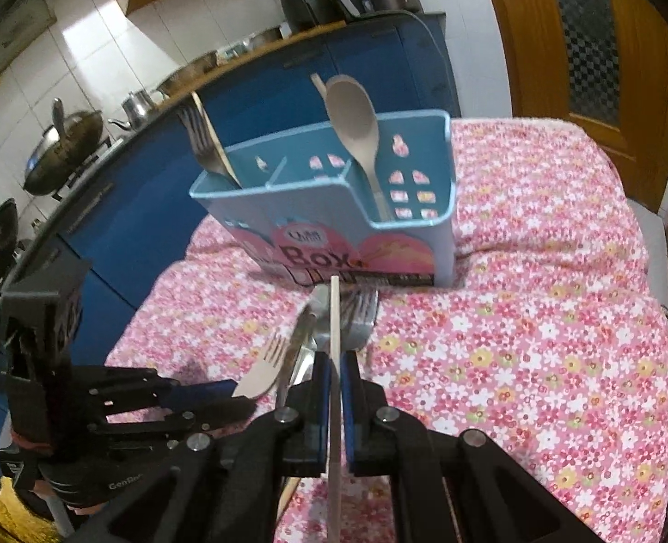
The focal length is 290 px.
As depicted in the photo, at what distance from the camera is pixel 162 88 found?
2.028 feet

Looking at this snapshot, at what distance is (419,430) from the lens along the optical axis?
2.73 inches

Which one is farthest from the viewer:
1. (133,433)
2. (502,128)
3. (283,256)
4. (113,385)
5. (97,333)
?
(97,333)

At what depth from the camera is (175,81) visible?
1.941 feet

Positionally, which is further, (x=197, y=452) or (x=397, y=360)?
(x=397, y=360)

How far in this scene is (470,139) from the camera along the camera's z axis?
308mm

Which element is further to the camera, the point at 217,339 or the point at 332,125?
the point at 217,339

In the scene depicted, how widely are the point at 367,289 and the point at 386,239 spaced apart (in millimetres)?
54

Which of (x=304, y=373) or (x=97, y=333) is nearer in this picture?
(x=304, y=373)

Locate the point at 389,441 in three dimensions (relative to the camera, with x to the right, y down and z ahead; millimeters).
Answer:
(16, 48, 70)

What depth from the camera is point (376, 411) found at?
7.8 cm

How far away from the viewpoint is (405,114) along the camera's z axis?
0.510 ft

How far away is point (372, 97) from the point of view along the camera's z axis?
2.747ft

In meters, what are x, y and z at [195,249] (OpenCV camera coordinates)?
(-0.215, -0.036, 0.405)

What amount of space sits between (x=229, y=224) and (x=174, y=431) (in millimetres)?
162

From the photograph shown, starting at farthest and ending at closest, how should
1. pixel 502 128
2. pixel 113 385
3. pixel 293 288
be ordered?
pixel 502 128, pixel 293 288, pixel 113 385

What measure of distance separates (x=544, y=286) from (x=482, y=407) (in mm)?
102

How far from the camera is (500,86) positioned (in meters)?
0.968

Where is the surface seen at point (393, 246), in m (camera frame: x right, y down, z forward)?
(0.037, -0.015, 0.173)

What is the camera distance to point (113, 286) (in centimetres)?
52.5

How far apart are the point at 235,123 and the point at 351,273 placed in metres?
0.586

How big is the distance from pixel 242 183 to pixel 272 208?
3.94 inches

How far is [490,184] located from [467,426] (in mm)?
223
